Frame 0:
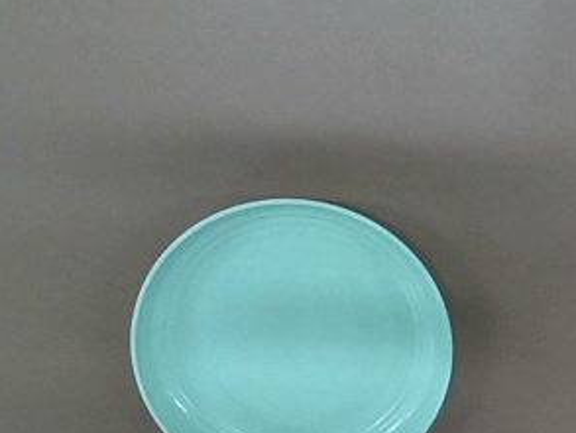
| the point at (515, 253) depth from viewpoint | 46cm. |
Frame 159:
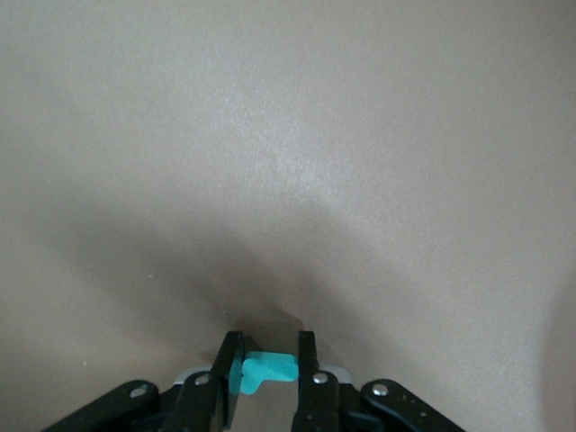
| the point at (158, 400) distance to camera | 11cm. |
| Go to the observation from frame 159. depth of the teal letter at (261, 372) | 15cm. |
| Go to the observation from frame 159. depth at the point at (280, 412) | 16cm. |
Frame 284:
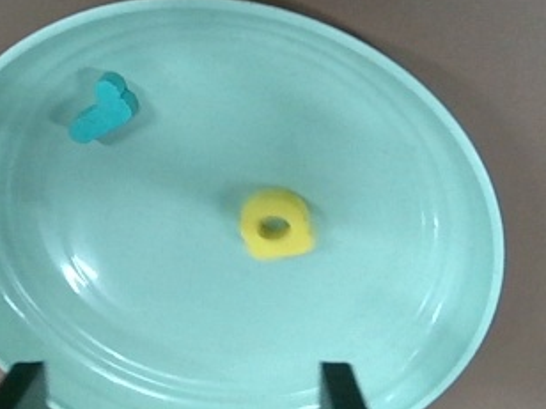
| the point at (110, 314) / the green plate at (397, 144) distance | 13cm. |
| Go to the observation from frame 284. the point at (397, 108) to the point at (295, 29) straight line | 4cm. |
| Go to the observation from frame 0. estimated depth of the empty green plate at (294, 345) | 49cm. |
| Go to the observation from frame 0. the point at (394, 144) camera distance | 45cm. |
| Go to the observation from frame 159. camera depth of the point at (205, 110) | 15cm. |
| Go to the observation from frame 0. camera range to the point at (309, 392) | 49cm. |
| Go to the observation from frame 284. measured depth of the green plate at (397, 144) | 23cm. |
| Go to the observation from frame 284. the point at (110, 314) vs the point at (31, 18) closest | The point at (31, 18). |
